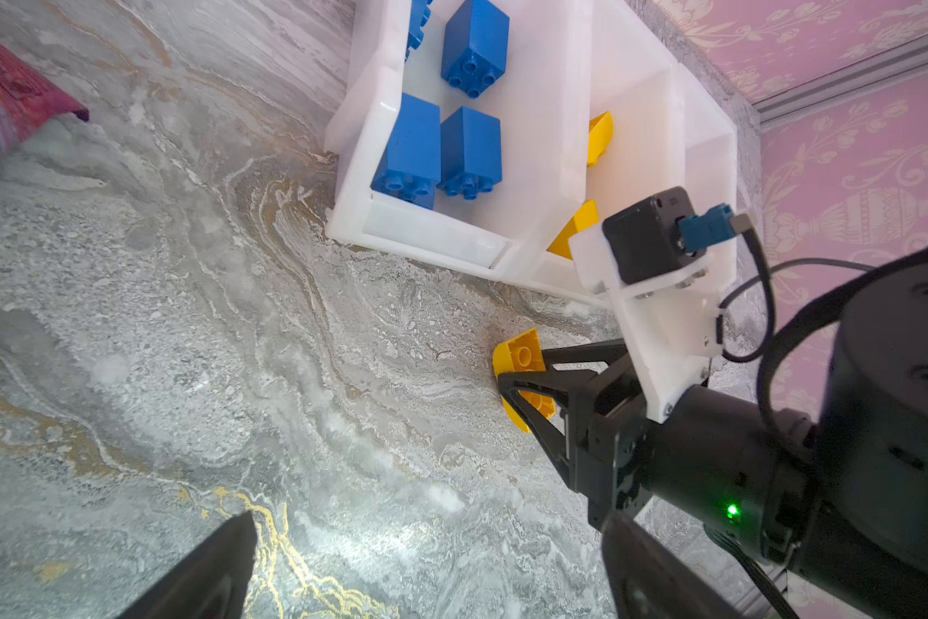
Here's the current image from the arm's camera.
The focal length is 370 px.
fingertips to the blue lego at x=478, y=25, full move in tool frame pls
right: 3.2 centimetres, up: 14.0 centimetres, forward: 22.5 centimetres
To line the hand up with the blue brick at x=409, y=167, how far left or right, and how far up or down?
left: 1.0 centimetres, up: 7.0 centimetres
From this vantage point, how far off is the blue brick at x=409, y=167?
18.4 centimetres
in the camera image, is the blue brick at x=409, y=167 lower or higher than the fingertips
higher
